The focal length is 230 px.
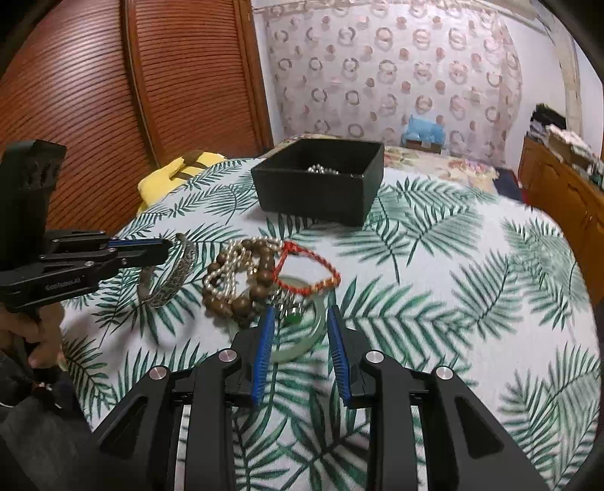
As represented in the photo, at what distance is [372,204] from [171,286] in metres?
0.223

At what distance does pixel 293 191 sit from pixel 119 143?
2.804ft

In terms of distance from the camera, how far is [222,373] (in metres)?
0.065

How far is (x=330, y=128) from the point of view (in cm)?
196.9

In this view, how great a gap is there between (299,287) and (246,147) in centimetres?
129.1

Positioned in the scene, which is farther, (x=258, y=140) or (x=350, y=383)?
(x=258, y=140)

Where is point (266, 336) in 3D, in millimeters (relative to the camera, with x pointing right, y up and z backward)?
(-15, -34, -93)

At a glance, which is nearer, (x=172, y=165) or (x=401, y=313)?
(x=401, y=313)

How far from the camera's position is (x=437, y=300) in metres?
0.156

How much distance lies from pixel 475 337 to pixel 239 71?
4.814 feet

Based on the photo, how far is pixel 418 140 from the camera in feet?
5.058

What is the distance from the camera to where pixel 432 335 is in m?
0.136

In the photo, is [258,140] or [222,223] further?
[258,140]

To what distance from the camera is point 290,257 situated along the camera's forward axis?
0.214 meters

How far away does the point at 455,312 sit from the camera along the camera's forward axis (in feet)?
0.474

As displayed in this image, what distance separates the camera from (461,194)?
0.849 feet

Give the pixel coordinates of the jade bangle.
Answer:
[302, 348]

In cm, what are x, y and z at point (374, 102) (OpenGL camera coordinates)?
(63.7, 131.7, -162.7)
